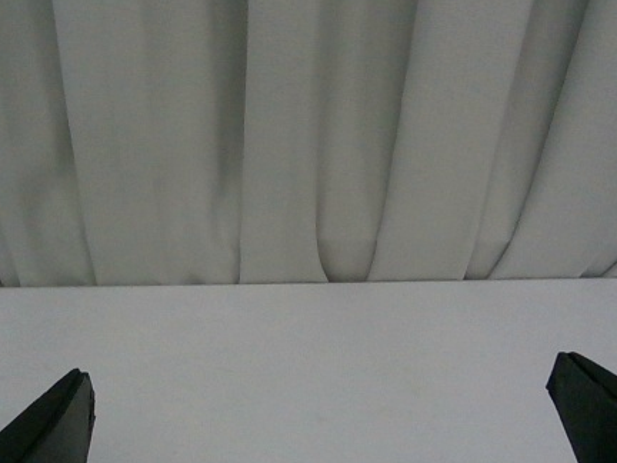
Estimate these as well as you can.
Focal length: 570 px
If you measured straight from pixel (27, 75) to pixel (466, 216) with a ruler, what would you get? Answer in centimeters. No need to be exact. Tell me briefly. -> Between pixel (27, 75) and pixel (466, 216), the distance is 39 centimetres.
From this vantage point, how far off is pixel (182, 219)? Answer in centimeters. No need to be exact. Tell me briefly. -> Looking through the camera, pixel (182, 219) is about 51 centimetres away.
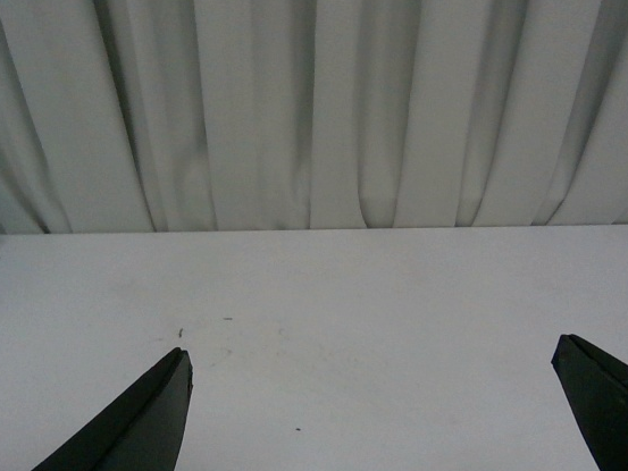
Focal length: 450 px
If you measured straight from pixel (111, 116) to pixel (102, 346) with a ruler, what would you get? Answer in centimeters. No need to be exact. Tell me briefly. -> Between pixel (111, 116) and pixel (102, 346), the distance is 28 centimetres.
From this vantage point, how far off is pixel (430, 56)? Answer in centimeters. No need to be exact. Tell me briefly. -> Looking through the camera, pixel (430, 56) is about 53 centimetres away.
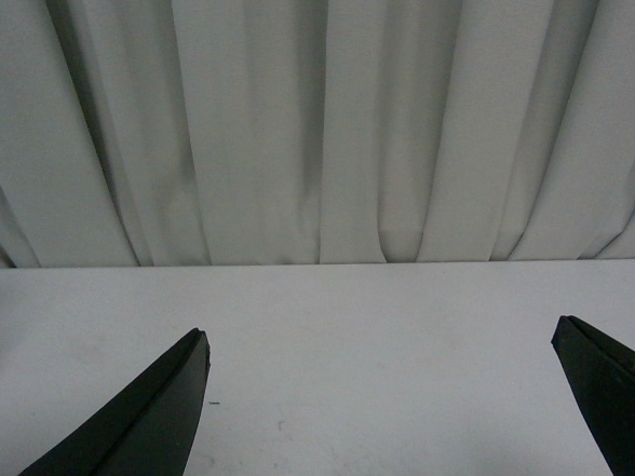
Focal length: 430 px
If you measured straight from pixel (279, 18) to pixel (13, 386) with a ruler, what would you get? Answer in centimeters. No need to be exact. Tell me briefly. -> Between pixel (279, 18) and pixel (13, 386), the distance is 43 centimetres.
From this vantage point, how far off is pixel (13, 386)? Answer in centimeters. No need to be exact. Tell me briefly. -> Looking through the camera, pixel (13, 386) is about 42 centimetres away.
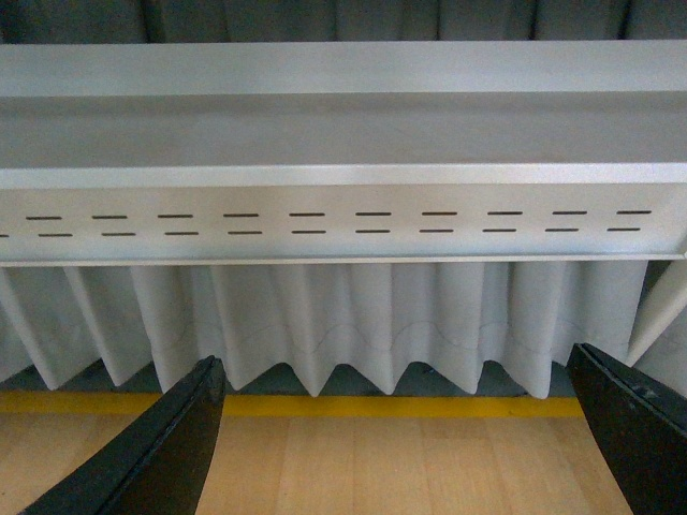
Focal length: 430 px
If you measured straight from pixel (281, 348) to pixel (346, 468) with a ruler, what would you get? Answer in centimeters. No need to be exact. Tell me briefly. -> Between pixel (281, 348) and pixel (346, 468), the distance is 25 centimetres.
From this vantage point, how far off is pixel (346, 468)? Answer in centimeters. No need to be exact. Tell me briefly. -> Looking through the camera, pixel (346, 468) is about 72 centimetres away.
